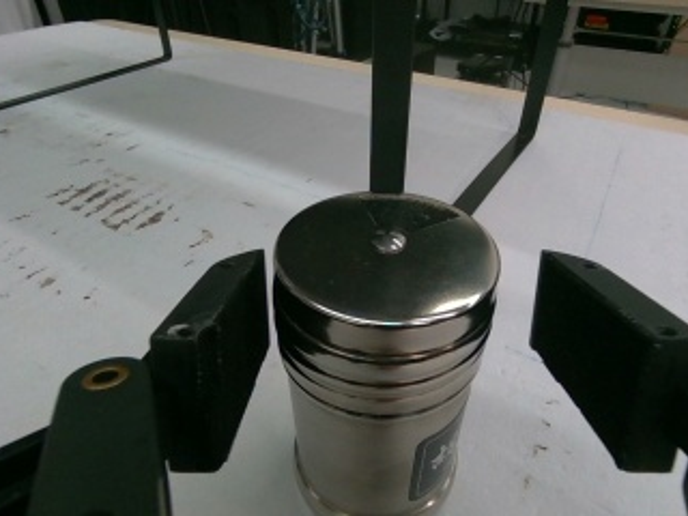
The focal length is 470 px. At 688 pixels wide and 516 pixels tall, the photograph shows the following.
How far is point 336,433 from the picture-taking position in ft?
0.245

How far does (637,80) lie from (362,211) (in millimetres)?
1677

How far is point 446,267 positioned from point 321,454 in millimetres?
41

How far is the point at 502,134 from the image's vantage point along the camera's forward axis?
31.2cm

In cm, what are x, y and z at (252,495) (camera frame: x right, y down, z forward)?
(-2.5, 6.5, 12.7)

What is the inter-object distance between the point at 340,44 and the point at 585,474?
8.519ft

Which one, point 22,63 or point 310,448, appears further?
point 22,63

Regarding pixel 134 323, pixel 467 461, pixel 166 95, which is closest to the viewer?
pixel 467 461

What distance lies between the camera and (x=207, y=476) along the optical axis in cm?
13.3

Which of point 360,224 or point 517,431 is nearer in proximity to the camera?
point 360,224

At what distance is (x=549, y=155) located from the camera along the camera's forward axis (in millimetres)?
284

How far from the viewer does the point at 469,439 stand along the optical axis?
138 millimetres

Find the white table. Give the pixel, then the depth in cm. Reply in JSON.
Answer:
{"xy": [65, 138], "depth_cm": 31.6}

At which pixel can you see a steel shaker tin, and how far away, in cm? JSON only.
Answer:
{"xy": [383, 355], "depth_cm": 6.2}

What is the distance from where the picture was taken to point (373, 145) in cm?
13.8

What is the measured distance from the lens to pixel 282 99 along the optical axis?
0.371 m

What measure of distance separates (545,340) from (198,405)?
69mm

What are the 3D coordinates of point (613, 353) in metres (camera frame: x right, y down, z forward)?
(0.043, 0.015, 0.073)

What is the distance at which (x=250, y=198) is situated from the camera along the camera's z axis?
0.250 m
